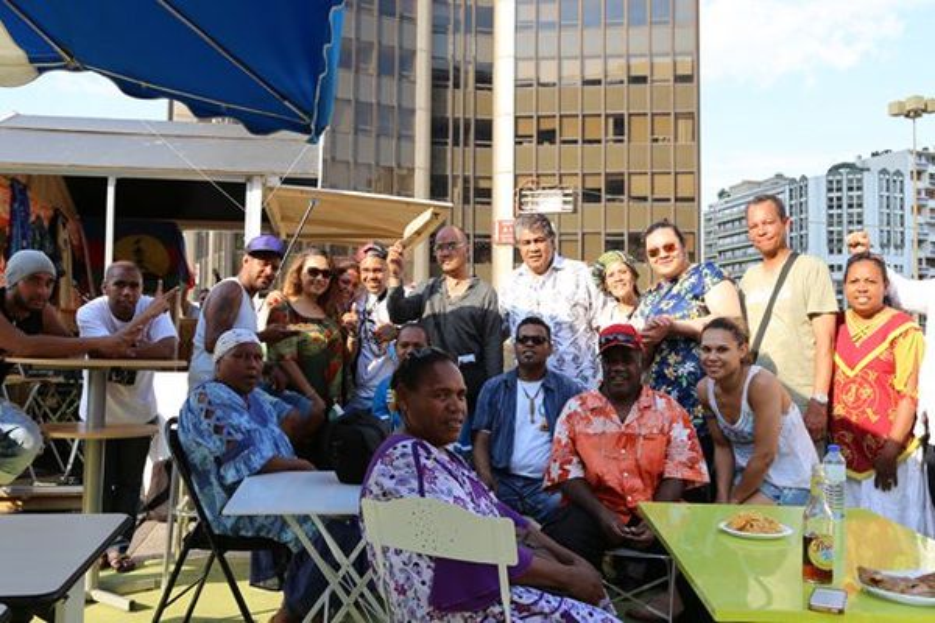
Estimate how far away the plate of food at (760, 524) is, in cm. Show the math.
Endpoints: (718, 527), (790, 527)
Physical size ≈ 23.3 cm
Apparent size = 790 - 718 = 72 px
Focal length ≈ 830 px
Depth = focal length * physical size / apparent size = 830 * 23.3 / 72 = 268.6 cm
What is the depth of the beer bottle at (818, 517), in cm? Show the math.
Endpoints: (818, 465), (818, 584)
Physical size ≈ 31.5 cm
Apparent size = 584 - 465 = 119 px
Depth = focal length * physical size / apparent size = 830 * 31.5 / 119 = 219.7 cm
